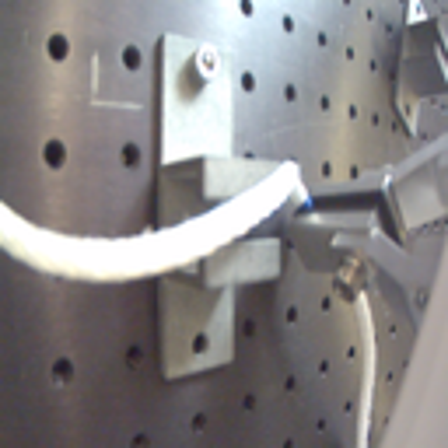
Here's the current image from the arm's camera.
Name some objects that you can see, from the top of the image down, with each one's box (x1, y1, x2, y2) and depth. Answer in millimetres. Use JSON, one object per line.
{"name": "metal bracket", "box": [396, 14, 448, 136], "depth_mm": 209}
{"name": "metal bracket", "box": [158, 35, 280, 378], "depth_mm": 101}
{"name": "metal screw", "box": [196, 46, 220, 84], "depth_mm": 121}

